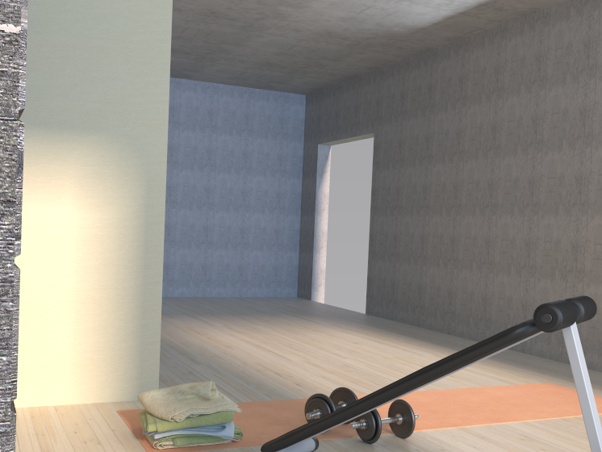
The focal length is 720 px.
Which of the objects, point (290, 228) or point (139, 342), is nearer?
point (139, 342)

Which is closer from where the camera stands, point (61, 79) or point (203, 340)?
point (61, 79)

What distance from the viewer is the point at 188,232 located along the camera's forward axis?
919 cm

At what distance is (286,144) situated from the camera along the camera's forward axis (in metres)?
9.76

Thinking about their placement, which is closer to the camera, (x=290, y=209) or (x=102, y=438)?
(x=102, y=438)

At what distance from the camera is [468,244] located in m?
6.51

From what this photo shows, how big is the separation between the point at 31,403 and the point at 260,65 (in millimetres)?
5529

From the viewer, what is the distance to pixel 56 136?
351 cm

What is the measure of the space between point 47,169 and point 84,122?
0.30m

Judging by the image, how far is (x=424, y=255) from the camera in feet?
23.4

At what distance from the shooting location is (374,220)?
8.04 meters

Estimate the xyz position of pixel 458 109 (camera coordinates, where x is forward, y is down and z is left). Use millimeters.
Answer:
(6744, -1086, -1473)

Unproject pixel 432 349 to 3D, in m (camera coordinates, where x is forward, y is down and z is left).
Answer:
(5.80, 1.00, -1.08)

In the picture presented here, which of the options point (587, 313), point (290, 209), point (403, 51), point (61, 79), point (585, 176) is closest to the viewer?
point (587, 313)

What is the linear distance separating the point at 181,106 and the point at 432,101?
11.4ft

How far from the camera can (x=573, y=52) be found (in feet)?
18.0

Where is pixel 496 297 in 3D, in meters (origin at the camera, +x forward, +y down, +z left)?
(6.13, 0.61, -1.68)

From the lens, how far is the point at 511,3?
224 inches

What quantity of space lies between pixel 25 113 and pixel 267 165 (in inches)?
246

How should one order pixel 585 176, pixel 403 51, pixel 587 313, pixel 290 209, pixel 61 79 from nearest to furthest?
pixel 587 313, pixel 61 79, pixel 585 176, pixel 403 51, pixel 290 209

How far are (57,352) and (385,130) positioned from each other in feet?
17.0

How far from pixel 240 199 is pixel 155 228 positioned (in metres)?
5.78

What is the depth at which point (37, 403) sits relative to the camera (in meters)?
3.48
